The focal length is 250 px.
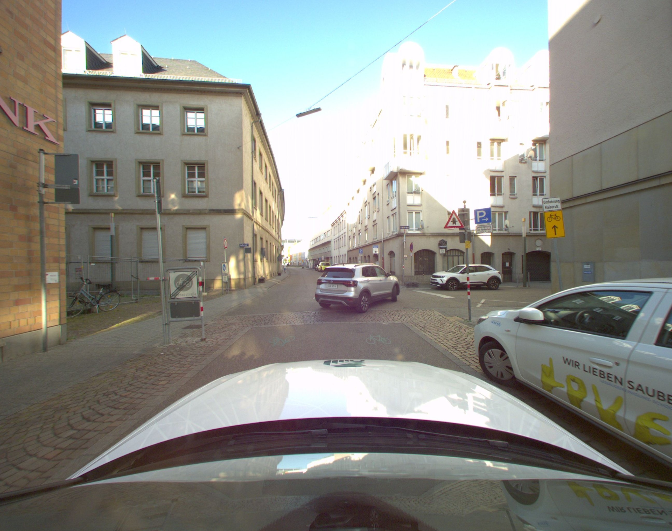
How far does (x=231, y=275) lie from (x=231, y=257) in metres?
1.23

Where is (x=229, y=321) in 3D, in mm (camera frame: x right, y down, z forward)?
(-3327, 1687, 7506)

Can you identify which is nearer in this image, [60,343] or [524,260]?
[60,343]

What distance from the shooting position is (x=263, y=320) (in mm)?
7364

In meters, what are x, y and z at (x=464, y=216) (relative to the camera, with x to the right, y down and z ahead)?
(9.02, -3.44, 18.37)

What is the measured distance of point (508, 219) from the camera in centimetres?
1807

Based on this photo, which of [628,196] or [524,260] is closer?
[628,196]

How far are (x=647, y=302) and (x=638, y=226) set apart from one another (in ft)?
13.8

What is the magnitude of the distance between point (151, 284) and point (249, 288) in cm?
611

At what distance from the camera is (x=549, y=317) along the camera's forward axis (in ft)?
9.09

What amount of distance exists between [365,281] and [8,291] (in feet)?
25.0

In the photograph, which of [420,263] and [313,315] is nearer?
[313,315]

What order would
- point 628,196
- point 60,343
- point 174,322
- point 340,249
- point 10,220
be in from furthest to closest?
1. point 340,249
2. point 174,322
3. point 60,343
4. point 628,196
5. point 10,220

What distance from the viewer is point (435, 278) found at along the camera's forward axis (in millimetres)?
15478

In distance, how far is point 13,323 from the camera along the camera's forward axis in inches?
173

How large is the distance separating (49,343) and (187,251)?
1282cm

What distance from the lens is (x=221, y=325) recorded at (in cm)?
701

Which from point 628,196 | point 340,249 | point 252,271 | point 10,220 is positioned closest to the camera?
point 10,220

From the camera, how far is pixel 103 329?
21.2 ft

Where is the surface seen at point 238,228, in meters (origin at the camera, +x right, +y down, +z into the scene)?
(-6.79, -2.33, 16.74)

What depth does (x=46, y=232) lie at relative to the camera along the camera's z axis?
4.78m

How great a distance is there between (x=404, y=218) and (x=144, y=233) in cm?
1742

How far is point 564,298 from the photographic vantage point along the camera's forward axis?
263 centimetres
